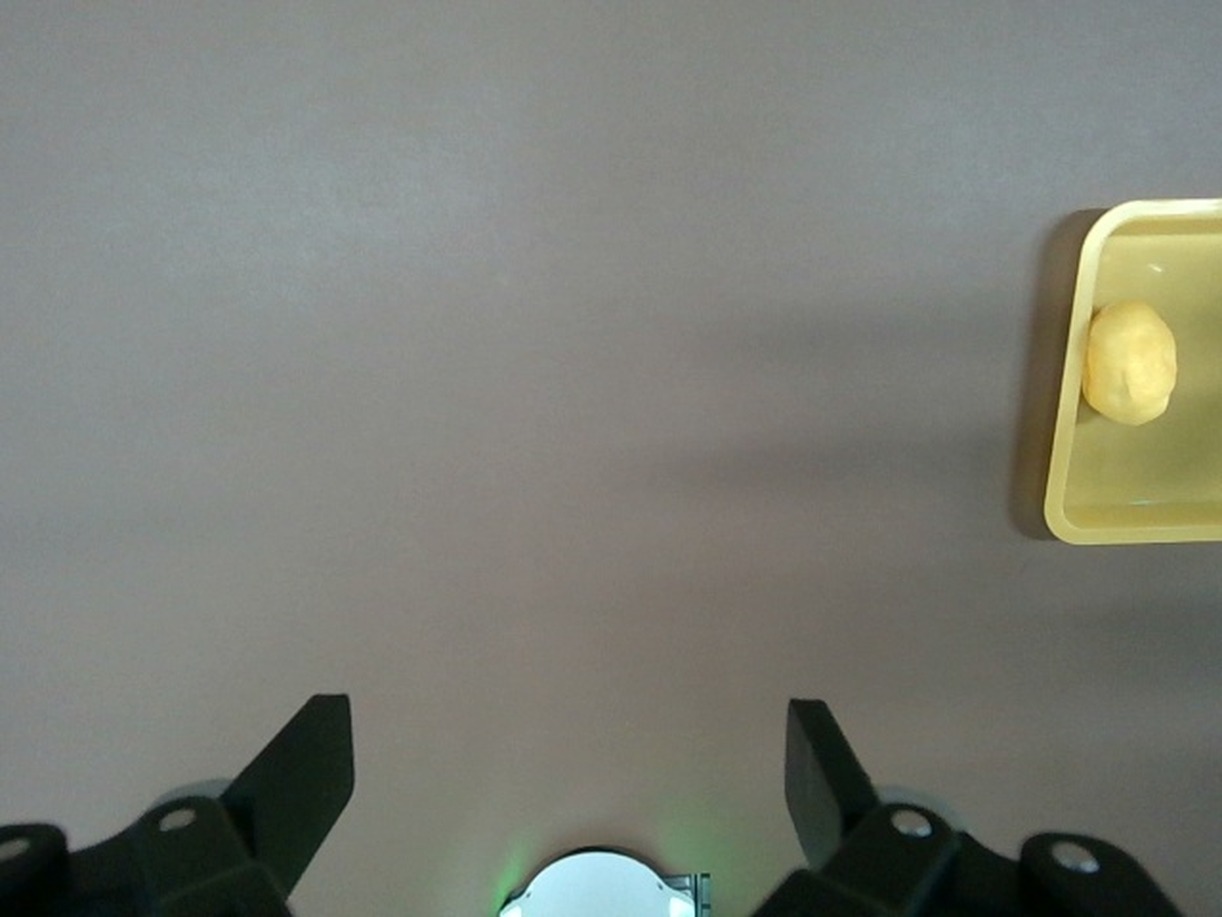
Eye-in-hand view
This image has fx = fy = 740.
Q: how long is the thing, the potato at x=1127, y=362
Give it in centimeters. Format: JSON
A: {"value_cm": 9.1}
